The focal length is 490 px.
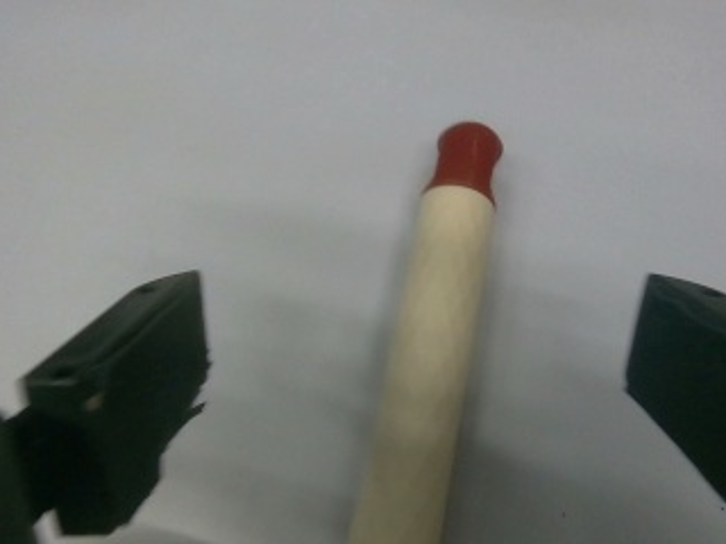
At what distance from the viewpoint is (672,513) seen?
119mm

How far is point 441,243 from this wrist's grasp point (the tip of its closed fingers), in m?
0.031

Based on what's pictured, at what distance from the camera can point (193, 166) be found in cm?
18.1

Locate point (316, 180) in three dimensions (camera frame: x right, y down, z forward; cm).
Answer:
(-1.7, -3.3, 17.6)

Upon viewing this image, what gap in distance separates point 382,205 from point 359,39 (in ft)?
0.294

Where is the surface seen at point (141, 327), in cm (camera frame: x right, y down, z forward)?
(-3.2, 0.8, 7.2)

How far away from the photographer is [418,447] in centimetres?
11.6

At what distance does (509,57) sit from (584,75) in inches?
1.21

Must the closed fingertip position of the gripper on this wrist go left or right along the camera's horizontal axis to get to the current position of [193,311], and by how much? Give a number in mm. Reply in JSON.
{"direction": "left", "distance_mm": 40}

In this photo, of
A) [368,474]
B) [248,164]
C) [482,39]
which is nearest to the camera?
[368,474]

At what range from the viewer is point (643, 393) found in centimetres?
8.8

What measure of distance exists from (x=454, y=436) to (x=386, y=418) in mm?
18

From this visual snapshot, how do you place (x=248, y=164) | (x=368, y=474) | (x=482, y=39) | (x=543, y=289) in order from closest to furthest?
(x=368, y=474) < (x=543, y=289) < (x=248, y=164) < (x=482, y=39)

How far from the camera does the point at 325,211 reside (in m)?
0.169

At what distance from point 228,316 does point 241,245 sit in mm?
25

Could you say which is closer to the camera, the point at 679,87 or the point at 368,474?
the point at 368,474

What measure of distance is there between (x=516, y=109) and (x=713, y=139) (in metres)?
0.071

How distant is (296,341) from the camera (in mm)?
146

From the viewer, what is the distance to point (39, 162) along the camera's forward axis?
18.6cm

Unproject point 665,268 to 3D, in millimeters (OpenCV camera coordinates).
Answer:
(94, -1, 152)

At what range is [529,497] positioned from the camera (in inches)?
4.83

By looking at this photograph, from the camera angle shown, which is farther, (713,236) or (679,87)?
(679,87)

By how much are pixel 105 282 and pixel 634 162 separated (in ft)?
0.605

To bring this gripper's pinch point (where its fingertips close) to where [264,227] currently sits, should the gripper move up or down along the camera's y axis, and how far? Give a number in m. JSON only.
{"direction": "up", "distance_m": 0.021}

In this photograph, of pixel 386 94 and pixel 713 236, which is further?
pixel 386 94

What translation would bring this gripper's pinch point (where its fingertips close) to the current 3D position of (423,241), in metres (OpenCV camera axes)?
(0.007, -0.015, 0.028)

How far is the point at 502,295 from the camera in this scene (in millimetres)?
150
